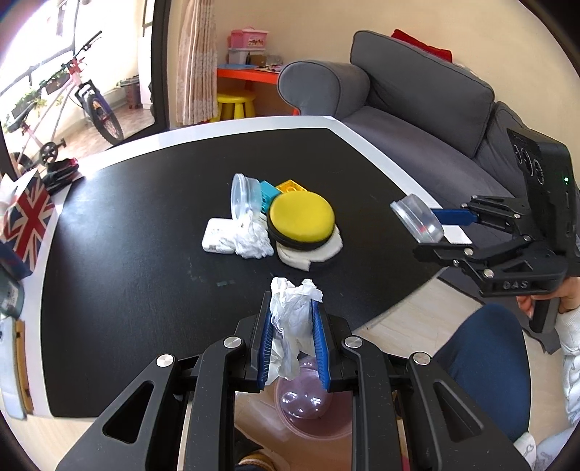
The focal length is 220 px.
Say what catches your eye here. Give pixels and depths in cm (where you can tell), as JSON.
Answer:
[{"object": "pinkish bin", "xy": [315, 424], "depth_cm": 43.8}, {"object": "teal block", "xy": [268, 194], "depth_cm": 27.2}, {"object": "small white pack", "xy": [217, 237], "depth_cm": 24.7}, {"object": "yellow block", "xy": [291, 185]}, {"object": "tipped clear tub", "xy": [242, 195]}, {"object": "crumpled tissue", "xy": [290, 326], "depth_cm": 9.9}]

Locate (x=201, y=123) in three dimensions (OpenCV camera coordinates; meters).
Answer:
(-0.595, -0.794, 1.203)

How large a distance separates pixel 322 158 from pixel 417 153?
409 millimetres

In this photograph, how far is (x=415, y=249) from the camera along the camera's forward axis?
0.16 meters

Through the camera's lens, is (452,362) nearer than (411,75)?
Yes

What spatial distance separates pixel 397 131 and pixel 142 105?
238.8cm

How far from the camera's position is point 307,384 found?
51.7 cm

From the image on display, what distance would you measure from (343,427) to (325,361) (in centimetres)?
44.6

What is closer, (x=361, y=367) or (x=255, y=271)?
(x=361, y=367)

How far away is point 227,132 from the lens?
1.438ft

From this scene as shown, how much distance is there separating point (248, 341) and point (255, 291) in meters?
0.14

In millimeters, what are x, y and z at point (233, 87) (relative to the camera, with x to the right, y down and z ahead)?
(-432, -1144, 1275)

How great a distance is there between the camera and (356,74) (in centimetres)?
68.4

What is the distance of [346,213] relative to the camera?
322 millimetres

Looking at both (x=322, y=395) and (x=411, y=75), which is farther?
(x=411, y=75)

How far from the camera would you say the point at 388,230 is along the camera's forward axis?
315 mm

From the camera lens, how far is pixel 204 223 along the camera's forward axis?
26.8cm

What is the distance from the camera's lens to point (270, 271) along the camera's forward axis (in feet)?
0.79
